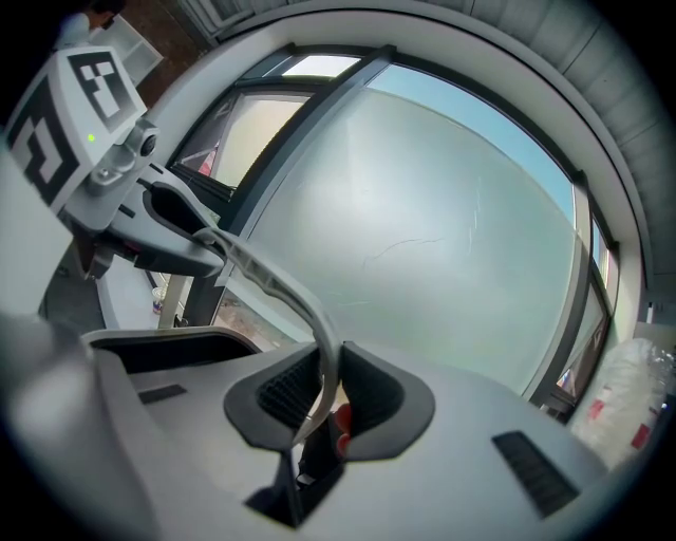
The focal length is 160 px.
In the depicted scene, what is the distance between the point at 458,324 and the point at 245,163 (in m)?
1.439

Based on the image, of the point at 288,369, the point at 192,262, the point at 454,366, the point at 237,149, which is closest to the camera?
the point at 288,369

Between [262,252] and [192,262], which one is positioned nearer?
[192,262]

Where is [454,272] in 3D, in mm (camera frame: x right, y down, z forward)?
(422, 20, 495)

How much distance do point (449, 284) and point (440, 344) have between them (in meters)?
0.222

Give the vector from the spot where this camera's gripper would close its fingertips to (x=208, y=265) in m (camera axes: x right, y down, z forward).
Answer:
(-0.104, -0.054, 0.010)

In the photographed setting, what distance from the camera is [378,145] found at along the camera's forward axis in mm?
568

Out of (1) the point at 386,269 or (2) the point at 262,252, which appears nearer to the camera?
(1) the point at 386,269

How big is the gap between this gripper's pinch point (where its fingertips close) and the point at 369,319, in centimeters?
45.8

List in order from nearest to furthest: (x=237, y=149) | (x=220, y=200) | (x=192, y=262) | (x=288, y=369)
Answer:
(x=288, y=369)
(x=192, y=262)
(x=220, y=200)
(x=237, y=149)

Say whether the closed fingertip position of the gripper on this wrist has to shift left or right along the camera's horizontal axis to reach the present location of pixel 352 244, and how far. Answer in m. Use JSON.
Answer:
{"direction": "right", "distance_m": 0.062}

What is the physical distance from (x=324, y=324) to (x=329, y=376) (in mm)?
36

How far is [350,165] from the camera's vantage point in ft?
1.902

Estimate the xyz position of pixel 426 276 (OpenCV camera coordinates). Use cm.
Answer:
(31.0, 3.4, 51.1)

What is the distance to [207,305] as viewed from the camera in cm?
57.2

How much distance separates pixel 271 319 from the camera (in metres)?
0.587

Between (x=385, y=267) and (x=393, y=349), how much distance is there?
29.1cm

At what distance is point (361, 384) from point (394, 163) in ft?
2.330

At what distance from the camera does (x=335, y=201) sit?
57.7 cm

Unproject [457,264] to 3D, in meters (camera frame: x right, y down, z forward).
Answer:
(0.437, -0.007, 0.495)

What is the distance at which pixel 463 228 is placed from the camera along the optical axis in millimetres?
499

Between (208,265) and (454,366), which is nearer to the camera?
(208,265)

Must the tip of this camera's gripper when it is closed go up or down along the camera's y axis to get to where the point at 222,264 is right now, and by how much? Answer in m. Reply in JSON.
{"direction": "up", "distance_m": 0.055}

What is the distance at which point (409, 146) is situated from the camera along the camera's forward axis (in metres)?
0.549

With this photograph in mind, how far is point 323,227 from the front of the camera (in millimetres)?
576

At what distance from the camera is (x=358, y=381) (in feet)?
0.267

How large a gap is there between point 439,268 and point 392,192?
12.86 inches
